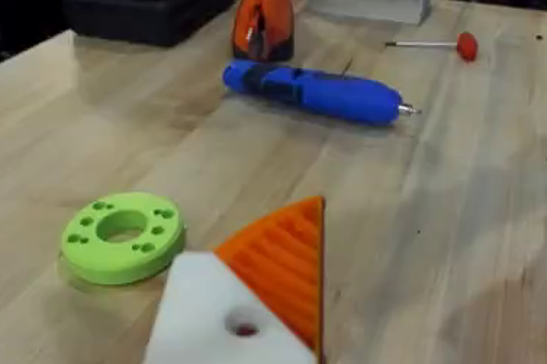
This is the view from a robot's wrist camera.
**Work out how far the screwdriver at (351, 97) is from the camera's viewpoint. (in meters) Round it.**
Around 0.54 meters.

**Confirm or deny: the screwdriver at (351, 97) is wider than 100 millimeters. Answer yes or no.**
No

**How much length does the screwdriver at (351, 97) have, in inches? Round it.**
Around 9 inches long.

